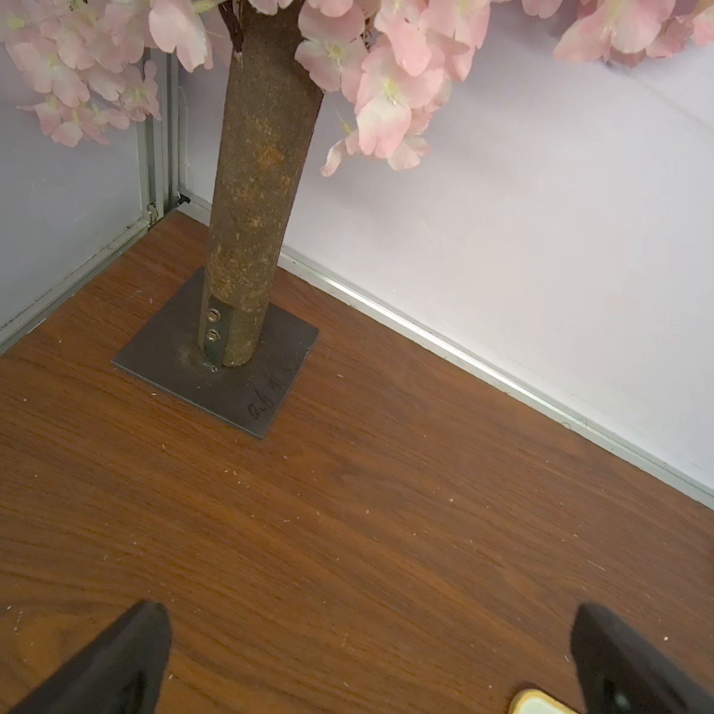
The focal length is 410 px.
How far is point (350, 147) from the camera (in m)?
0.188
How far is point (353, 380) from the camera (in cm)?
44.2
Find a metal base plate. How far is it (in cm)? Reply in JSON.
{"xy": [240, 395], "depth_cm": 38.0}
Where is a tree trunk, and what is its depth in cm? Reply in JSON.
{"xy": [272, 95], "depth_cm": 21.1}
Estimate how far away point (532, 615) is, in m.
0.372
